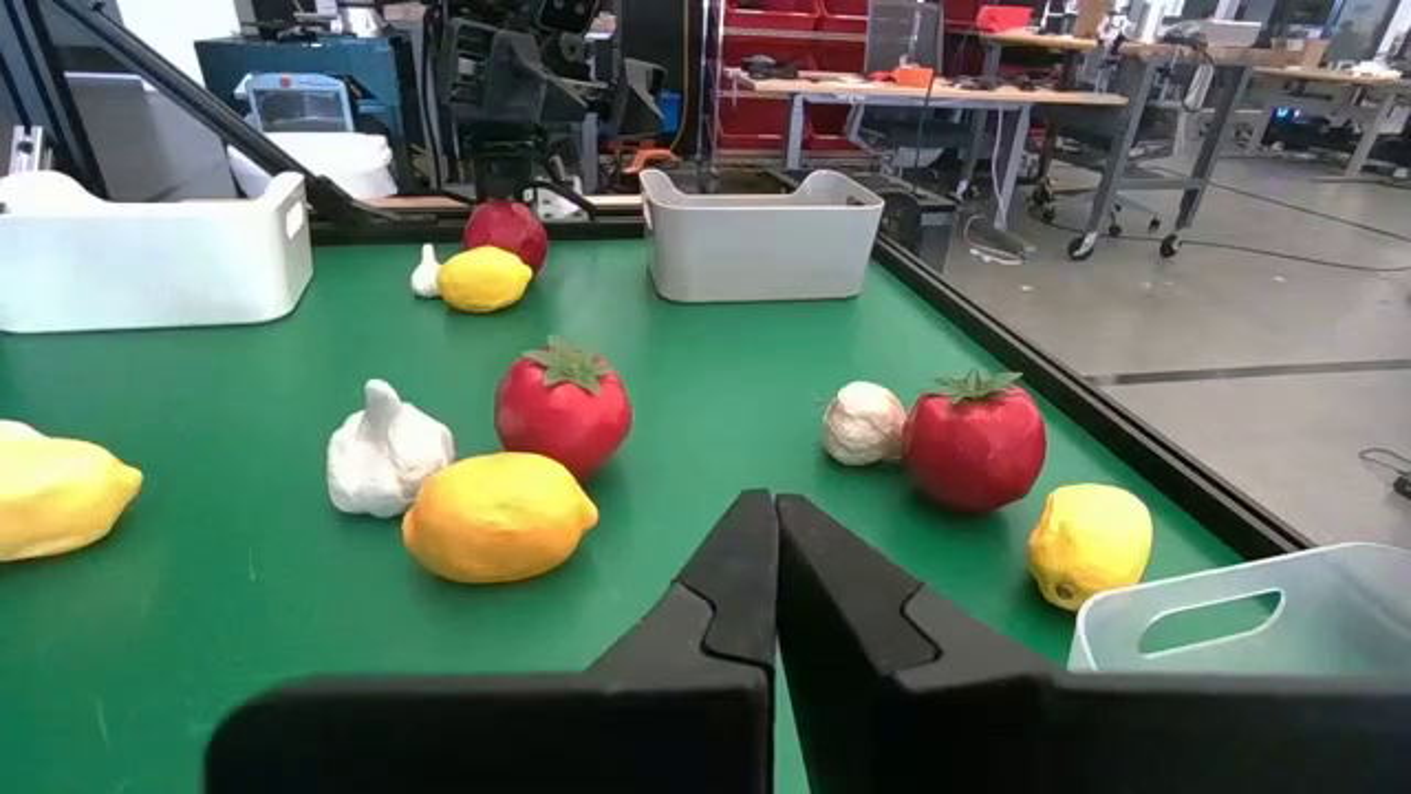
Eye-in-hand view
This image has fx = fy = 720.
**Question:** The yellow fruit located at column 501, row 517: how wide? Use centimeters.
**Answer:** 5.2

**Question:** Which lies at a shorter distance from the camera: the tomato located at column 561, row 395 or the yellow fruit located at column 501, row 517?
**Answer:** yellow fruit

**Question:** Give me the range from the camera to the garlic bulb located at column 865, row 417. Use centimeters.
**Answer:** 37.9

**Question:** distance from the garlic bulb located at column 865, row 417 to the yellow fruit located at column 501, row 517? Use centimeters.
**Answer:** 19.3

